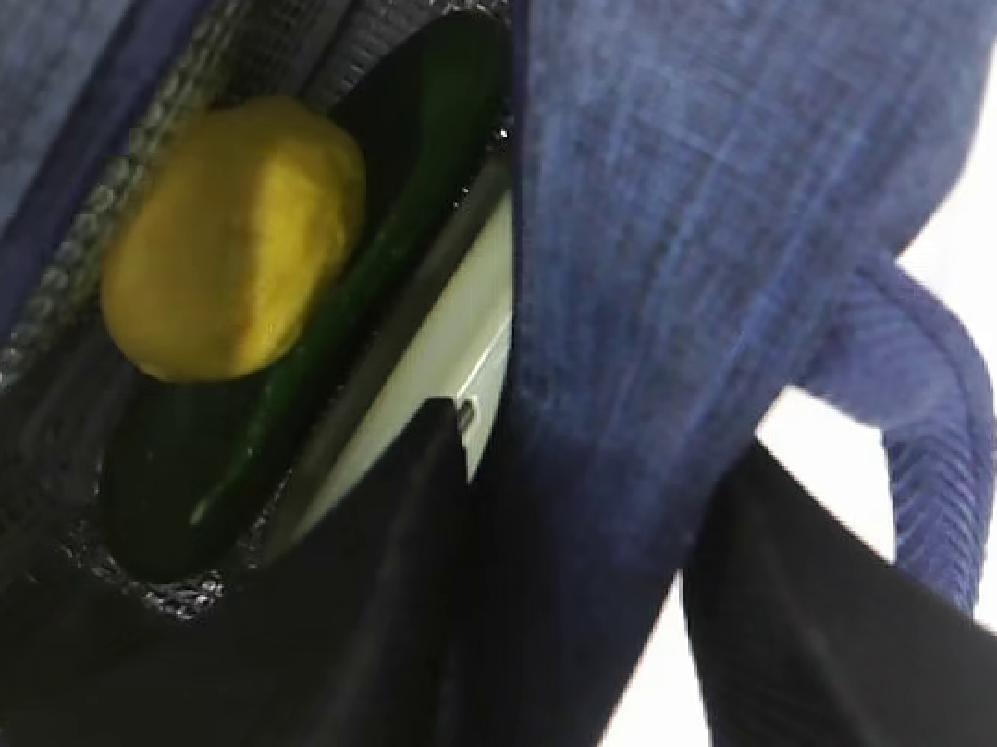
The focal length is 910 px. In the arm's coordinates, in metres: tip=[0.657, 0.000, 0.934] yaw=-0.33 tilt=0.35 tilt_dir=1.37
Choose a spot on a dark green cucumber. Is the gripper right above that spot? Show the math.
Dark green cucumber: pixel (200, 452)
Where the gripper would land: (568, 460)
Gap right in the picture ≈ -0.082 m
Gap up in the picture ≈ -0.021 m
Picture right, in the arm's axes = (cos(yaw), sin(yaw)) = (cos(-0.33), sin(-0.33)) = (0.946, -0.324)
Picture up, in the arm's axes = (-sin(yaw), cos(yaw)) = (0.324, 0.946)
Move = gap right × picture right + gap up × picture up = -0.082 × (0.946, -0.324) + (-0.021) × (0.324, 0.946) = (-0.084, 0.007) m
Target = tip + move = (0.657, 0.000) + (-0.084, 0.007) = (0.573, 0.007) m
Length of the move = √((-0.084)² + 0.007²) = 0.084 m
Lined up (within 0.02 m)? 0.084 ≥ 0.02, so no
